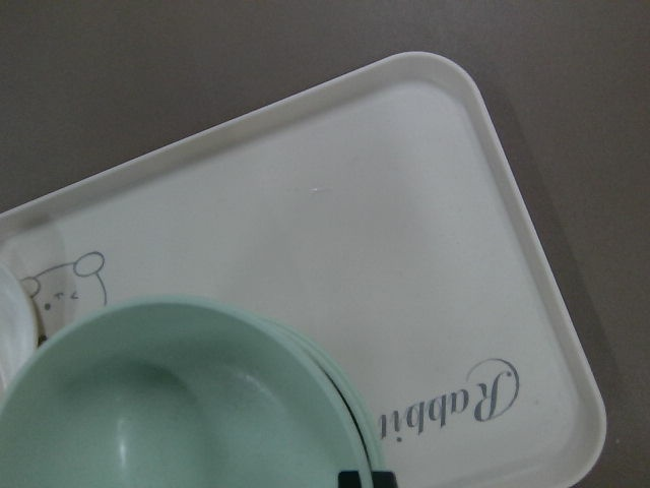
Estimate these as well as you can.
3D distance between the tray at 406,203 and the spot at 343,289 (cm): 5.5
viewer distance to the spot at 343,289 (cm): 24.3
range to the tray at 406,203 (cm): 24.2
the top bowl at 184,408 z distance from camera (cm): 21.3
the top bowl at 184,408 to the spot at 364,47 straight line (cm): 20.2
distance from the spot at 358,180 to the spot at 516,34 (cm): 11.0
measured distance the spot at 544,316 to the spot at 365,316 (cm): 8.7
